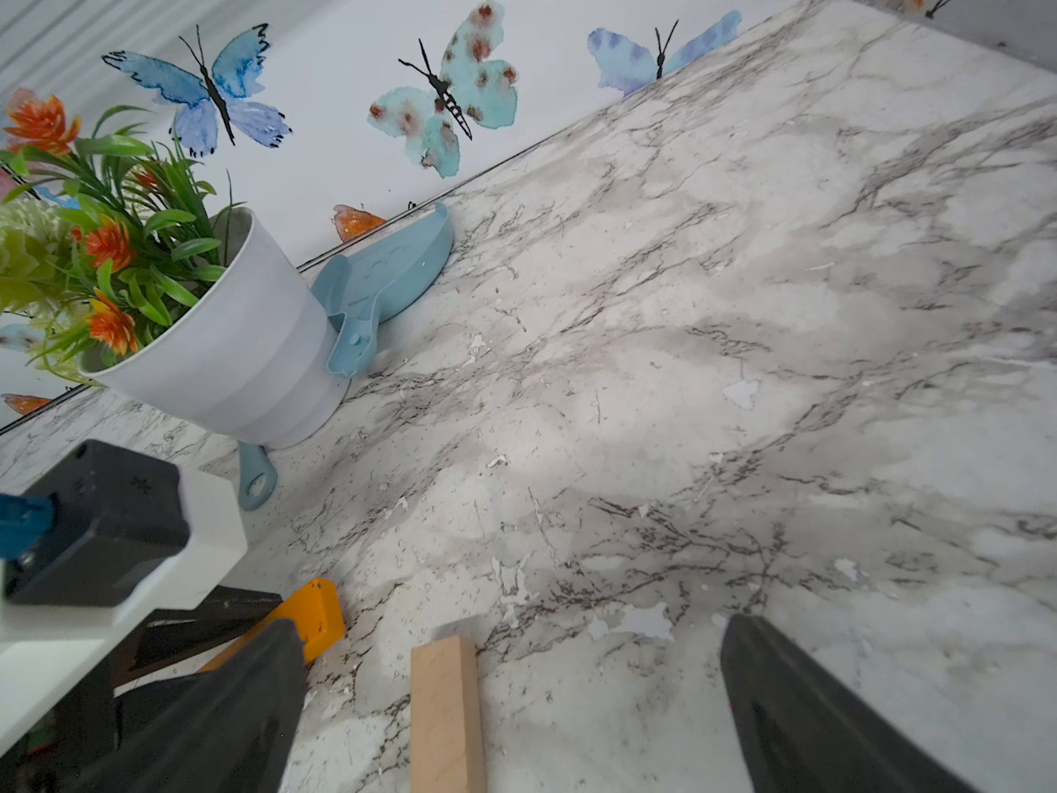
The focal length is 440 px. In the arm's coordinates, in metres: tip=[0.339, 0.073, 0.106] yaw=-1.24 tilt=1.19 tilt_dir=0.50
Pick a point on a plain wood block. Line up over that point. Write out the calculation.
Plain wood block: at (445, 745)
Spot straight below the gripper: (608, 708)
Error right in the picture ≈ -0.061 m
Error up in the picture ≈ -0.011 m
Picture right, in the arm's axes = (cos(yaw), sin(yaw)) = (cos(-1.24), sin(-1.24)) = (0.325, -0.946)
Picture up, in the arm's axes = (-sin(yaw), cos(yaw)) = (0.946, 0.325)
Move = error right * picture right + error up * picture up = -0.061 * (0.325, -0.946) + (-0.011) * (0.946, 0.325) = (-0.030, 0.054) m
Goal = tip + move = (0.339, 0.073) + (-0.030, 0.054) = (0.309, 0.127) m
Distance to move = sqrt((-0.030)^2 + 0.054^2) = 0.062 m
Lined up before moving (within 0.02 m)? 0.062 >= 0.02, so no
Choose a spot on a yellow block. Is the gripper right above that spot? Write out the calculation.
Yellow block: at (313, 606)
Spot straight below the gripper: (608, 708)
Error right in the picture ≈ -0.138 m
Error up in the picture ≈ 0.042 m
Picture right, in the arm's axes = (cos(yaw), sin(yaw)) = (cos(-1.24), sin(-1.24)) = (0.325, -0.946)
Picture up, in the arm's axes = (-sin(yaw), cos(yaw)) = (0.946, 0.325)
Move = error right * picture right + error up * picture up = -0.138 * (0.325, -0.946) + 0.042 * (0.946, 0.325) = (-0.005, 0.144) m
Goal = tip + move = (0.339, 0.073) + (-0.005, 0.144) = (0.334, 0.217) m
Distance to move = sqrt((-0.005)^2 + 0.144^2) = 0.144 m
Lined up (within 0.02 m)? 0.144 >= 0.02, so no
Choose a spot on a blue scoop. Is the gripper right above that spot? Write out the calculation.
Blue scoop: at (357, 273)
Spot straight below the gripper: (608, 708)
Error right in the picture ≈ -0.192 m
Error up in the picture ≈ 0.328 m
Picture right, in the arm's axes = (cos(yaw), sin(yaw)) = (cos(-1.24), sin(-1.24)) = (0.325, -0.946)
Picture up, in the arm's axes = (-sin(yaw), cos(yaw)) = (0.946, 0.325)
Move = error right * picture right + error up * picture up = -0.192 * (0.325, -0.946) + 0.328 * (0.946, 0.325) = (0.248, 0.288) m
Goal = tip + move = (0.339, 0.073) + (0.248, 0.288) = (0.587, 0.361) m
Distance to move = sqrt(0.248^2 + 0.288^2) = 0.380 m
Lined up (within 0.02 m)? 0.380 >= 0.02, so no
